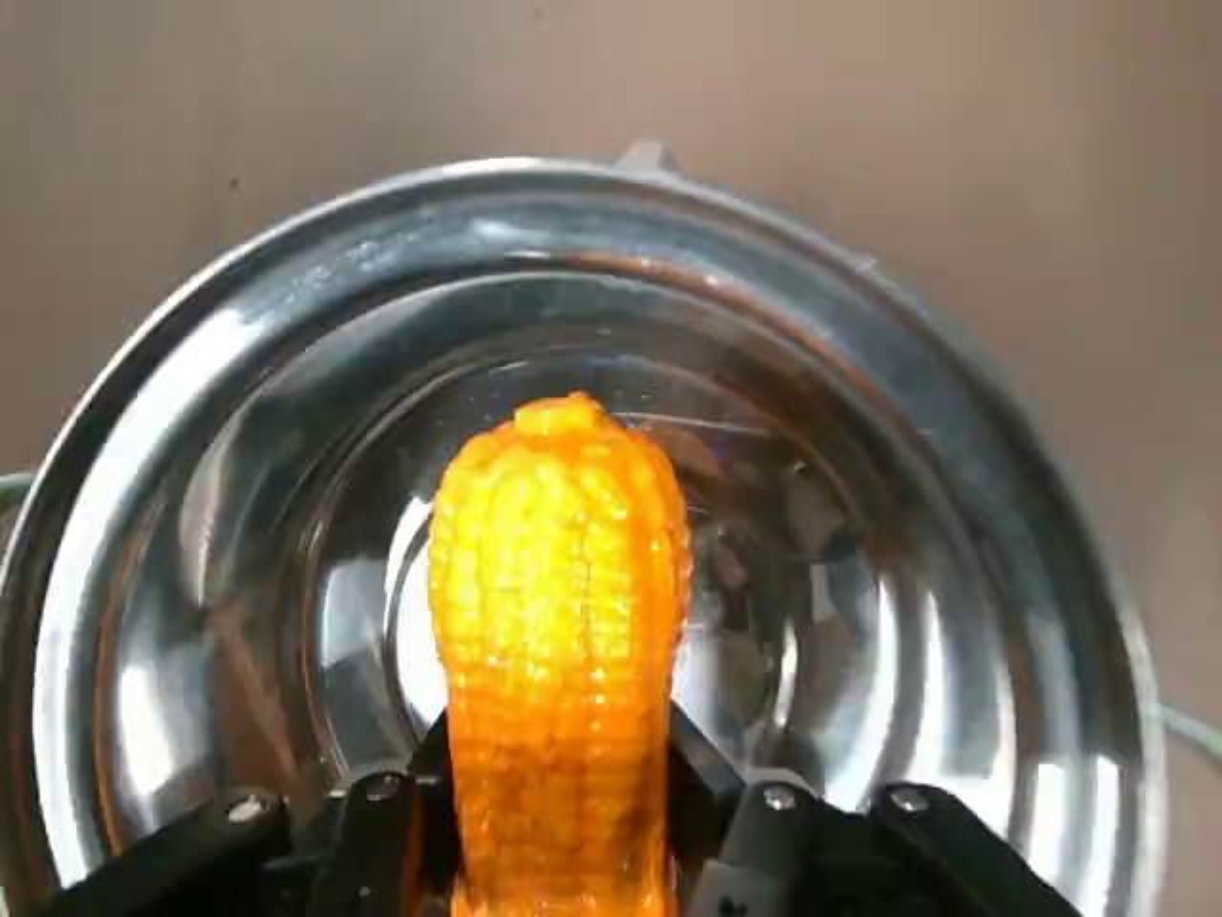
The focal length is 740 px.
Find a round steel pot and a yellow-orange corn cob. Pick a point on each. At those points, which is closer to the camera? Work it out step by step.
Round steel pot: at (913, 616), depth ≈ 17.8 cm
Yellow-orange corn cob: at (558, 553), depth ≈ 11.9 cm
Depths: 11.9 < 17.8
Closer: yellow-orange corn cob
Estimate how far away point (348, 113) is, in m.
0.287
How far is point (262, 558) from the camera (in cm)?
18.7
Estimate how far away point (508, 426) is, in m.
0.136
